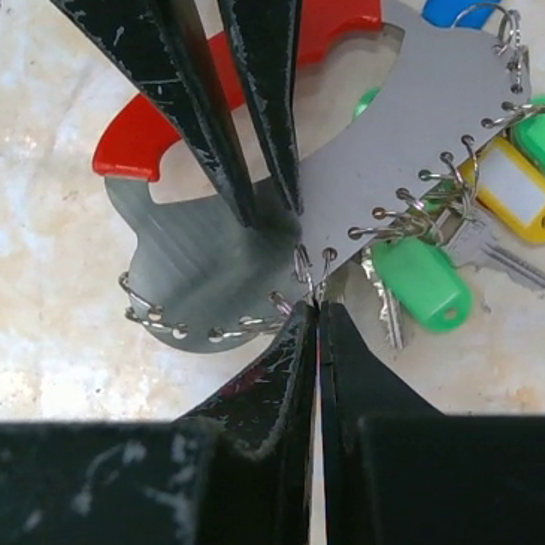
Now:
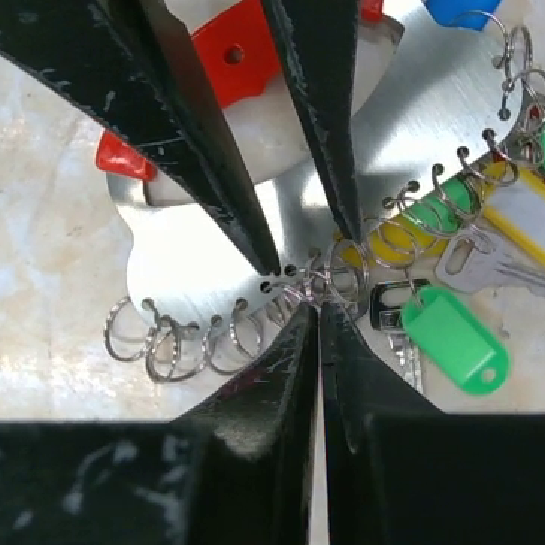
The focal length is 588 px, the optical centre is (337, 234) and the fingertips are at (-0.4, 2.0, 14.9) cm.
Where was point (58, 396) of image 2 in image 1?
[48, 358]
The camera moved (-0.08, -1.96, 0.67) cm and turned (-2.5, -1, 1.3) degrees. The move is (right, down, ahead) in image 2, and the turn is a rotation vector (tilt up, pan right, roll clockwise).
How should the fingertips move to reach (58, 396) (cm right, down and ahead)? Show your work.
In image 1: (48, 358)
Lens distortion: small
With the camera's turn undone = (48, 358) rotated by (2.5, 1, -1.3) degrees = (66, 337)
Shift in y = 337 - 396 = -59 px
Pixels from centre = 337 - 234 = 103 px
Depth = (focal length · move down - pixels from centre · move ahead) / shift = (588 · (-1.96) - 103 · 0.67) / (-59) = (-1152.48 - 69.01) / (-59) = -1221.49 / (-59) = 20.7 cm
Right of the camera = (x - centre x) · depth / focal length = (58 - 337) · 20.7 / 588 = -9.8 cm
Down from the camera = (y - centre y) · depth / focal length = (396 - 234) · 20.7 / 588 = 5.7 cm
From the fingertips = (right, down, depth) - fingertips = (-9.8, 5.7, 20.7) - (-0.4, 2.0, 14.9) = (-9.4, 3.7, 5.8) cm
Between the fingers? no
